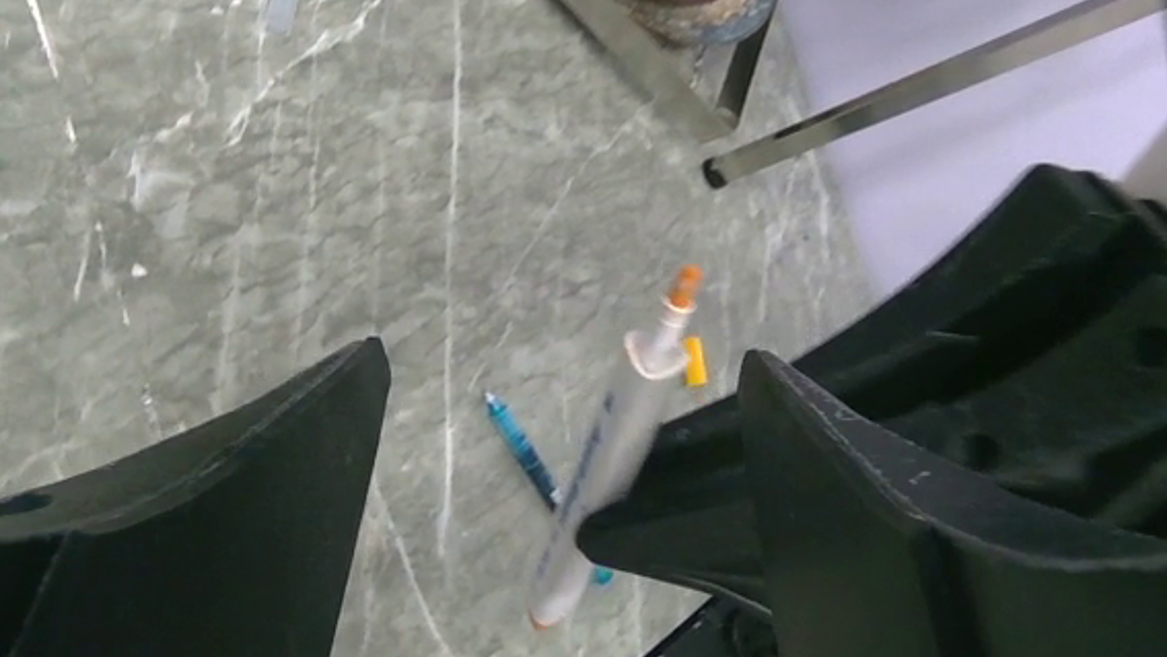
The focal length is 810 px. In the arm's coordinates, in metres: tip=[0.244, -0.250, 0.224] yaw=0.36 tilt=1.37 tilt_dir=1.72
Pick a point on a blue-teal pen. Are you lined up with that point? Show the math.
Blue-teal pen: at (499, 408)
Going straight down, the gripper lands at: (157, 472)
Offset right in the picture ≈ 0.147 m
Offset up in the picture ≈ 0.048 m
Picture right, in the arm's axes = (cos(yaw), sin(yaw)) = (cos(0.36), sin(0.36)) = (0.936, 0.352)
Picture up, in the arm's axes = (-sin(yaw), cos(yaw)) = (-0.352, 0.936)
Move = offset right * picture right + offset up * picture up = 0.147 * (0.936, 0.352) + 0.048 * (-0.352, 0.936) = (0.121, 0.097) m
New position = tip + move = (0.244, -0.250) + (0.121, 0.097) = (0.365, -0.153) m
Length of the move = sqrt(0.121^2 + 0.097^2) = 0.155 m
Lined up (within 0.02 m)? 0.155 >= 0.02, so no
